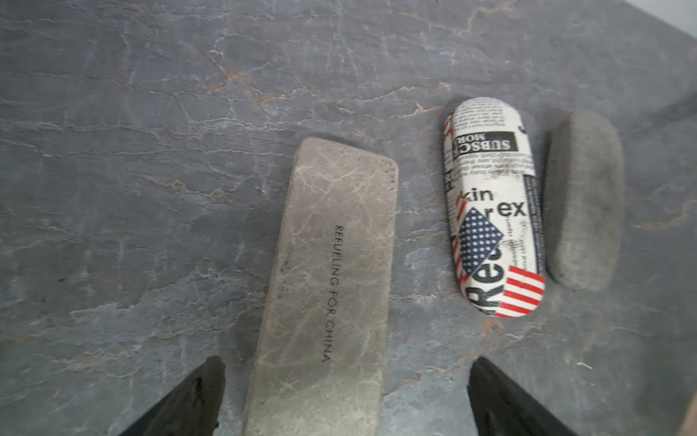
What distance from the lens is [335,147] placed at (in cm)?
16.0

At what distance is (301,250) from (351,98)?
0.131 meters

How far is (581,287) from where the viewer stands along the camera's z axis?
0.679 feet

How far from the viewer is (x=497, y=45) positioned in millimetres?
276

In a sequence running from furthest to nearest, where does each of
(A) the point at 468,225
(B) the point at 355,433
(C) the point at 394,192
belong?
(A) the point at 468,225 > (C) the point at 394,192 > (B) the point at 355,433

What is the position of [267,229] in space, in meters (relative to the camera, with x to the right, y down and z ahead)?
(-0.053, 0.008, 0.171)

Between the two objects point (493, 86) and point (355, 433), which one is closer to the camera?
point (355, 433)

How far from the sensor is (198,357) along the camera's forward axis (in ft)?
0.480

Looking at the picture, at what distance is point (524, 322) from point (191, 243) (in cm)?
25.3

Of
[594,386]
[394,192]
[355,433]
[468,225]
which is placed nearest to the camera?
[355,433]

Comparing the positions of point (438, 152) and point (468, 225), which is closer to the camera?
point (468, 225)

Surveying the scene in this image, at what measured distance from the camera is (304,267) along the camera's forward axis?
140 millimetres

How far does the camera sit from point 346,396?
133 mm

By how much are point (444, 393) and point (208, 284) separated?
0.560 feet

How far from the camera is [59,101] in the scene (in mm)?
154

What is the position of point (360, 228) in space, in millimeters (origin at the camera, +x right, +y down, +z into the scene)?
(7, 6, 154)

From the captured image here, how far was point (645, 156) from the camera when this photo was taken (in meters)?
0.307

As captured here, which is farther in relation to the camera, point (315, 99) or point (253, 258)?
point (315, 99)

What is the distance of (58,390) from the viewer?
0.128m

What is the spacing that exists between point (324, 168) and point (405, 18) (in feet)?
0.617

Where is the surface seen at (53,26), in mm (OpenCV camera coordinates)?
(-184, -112, 162)

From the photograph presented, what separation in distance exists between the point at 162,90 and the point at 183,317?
0.137 meters

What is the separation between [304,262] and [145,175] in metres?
0.112
